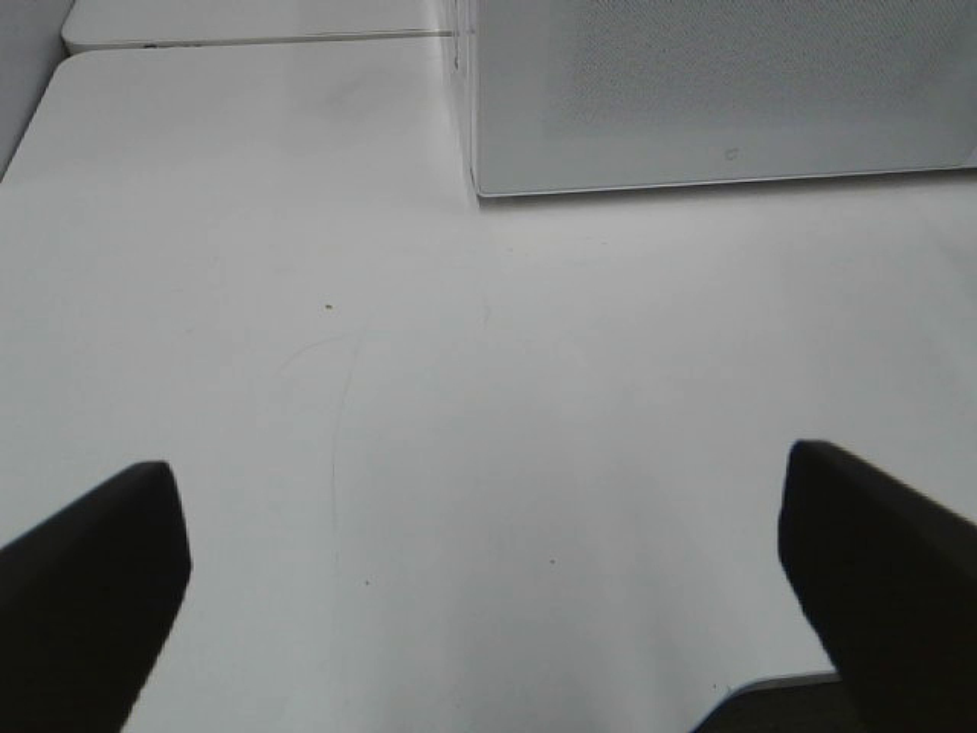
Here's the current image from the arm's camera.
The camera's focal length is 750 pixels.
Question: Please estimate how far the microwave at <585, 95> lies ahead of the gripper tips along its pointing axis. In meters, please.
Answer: 0.392

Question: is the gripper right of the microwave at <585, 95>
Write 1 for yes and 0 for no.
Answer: 0

